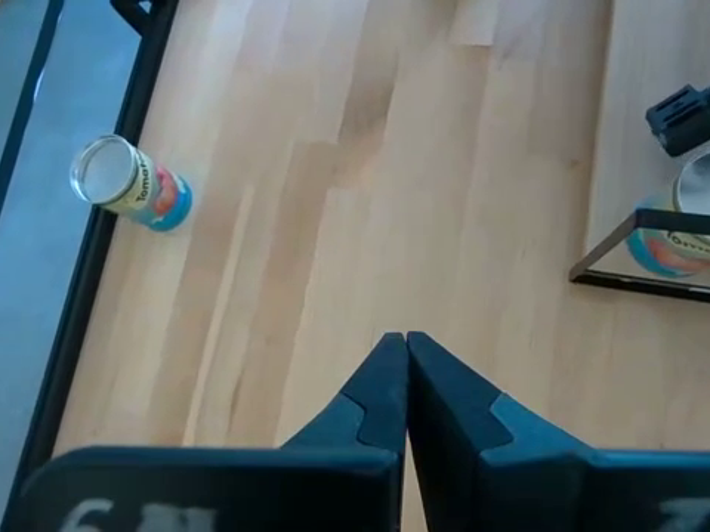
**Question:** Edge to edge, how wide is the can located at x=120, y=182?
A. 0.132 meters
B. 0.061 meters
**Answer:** B

